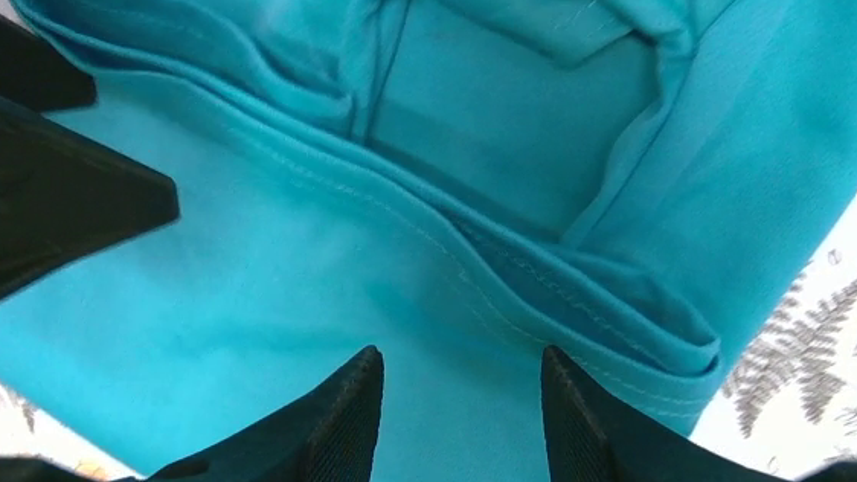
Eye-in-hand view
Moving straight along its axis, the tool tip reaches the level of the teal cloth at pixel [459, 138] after 6.4cm.
